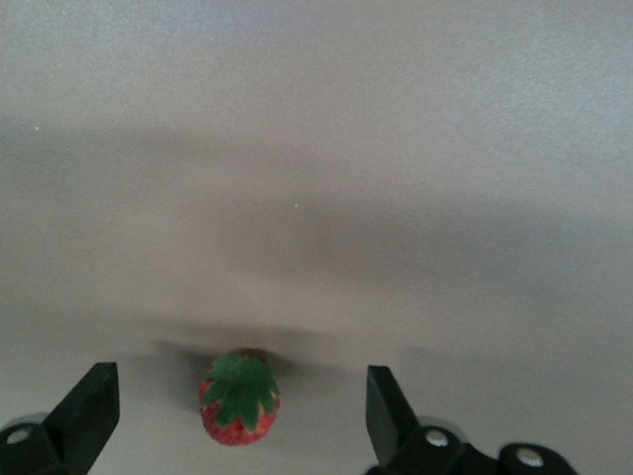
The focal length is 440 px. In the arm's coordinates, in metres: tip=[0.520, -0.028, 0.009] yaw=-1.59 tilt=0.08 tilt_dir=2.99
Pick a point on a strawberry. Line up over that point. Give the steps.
Strawberry: pixel (239, 393)
Spot straight below the gripper: (246, 376)
Gap right in the picture: about -0.002 m
Gap up in the picture: about 0.001 m
Picture right, in the arm's axes = (cos(yaw), sin(yaw)) = (cos(-1.59), sin(-1.59)) = (-0.019, -1.000)
Picture up, in the arm's axes = (-sin(yaw), cos(yaw)) = (1.000, -0.019)
Move = gap right * picture right + gap up * picture up = -0.002 * (-0.019, -1.000) + 0.001 * (1.000, -0.019) = (0.001, 0.002) m
New position = tip + move = (0.520, -0.028) + (0.001, 0.002) = (0.521, -0.026) m
Length of the move = sqrt(0.001^2 + 0.002^2) = 0.002 m
Lined up before moving (within 0.02 m)? 0.002 < 0.02, so yes
